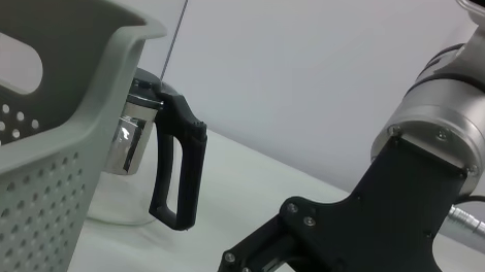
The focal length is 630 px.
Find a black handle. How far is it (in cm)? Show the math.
Pixel: (176, 123)
Edge pixels: (175, 229), (183, 97)
Size in the image = √((183 − 175)² + (229 − 97)²) = 132 px
Actual size ≈ 10.8 cm
Depth = focal length × actual size ÷ size in the image = 630 × 10.8 ÷ 132 = 51.5 cm
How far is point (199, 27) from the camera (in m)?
0.889
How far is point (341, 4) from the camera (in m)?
0.818
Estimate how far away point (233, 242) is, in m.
0.589
